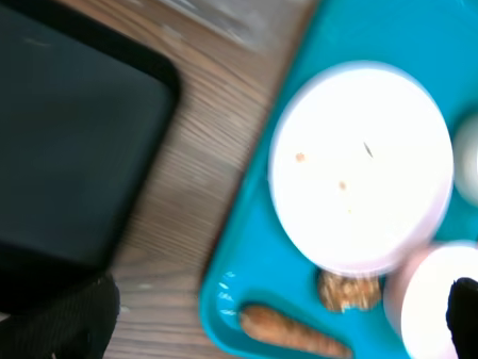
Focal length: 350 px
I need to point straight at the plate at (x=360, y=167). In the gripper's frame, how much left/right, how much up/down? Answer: 0.070m right; 0.069m down
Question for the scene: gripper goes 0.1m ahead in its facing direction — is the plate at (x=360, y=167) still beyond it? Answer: yep
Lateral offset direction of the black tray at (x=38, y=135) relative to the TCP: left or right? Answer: left
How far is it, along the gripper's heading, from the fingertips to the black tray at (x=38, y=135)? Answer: about 0.153m
